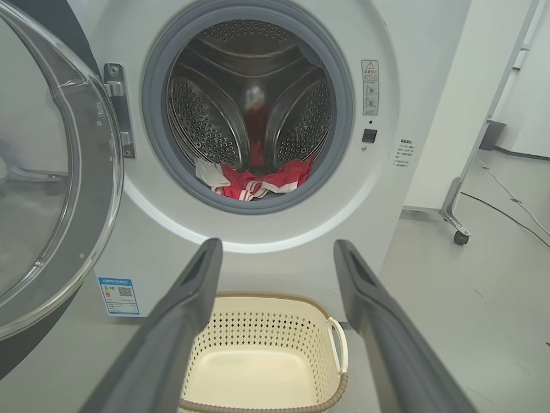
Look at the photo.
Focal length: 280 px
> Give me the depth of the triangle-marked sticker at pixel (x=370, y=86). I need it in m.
0.429 m
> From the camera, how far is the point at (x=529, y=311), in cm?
79.1 cm
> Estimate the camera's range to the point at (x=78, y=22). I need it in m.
0.328 m
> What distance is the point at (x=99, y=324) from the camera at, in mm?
591 mm
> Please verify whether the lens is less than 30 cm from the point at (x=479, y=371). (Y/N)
N
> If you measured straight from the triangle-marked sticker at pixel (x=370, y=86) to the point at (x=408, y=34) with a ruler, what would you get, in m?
0.082 m
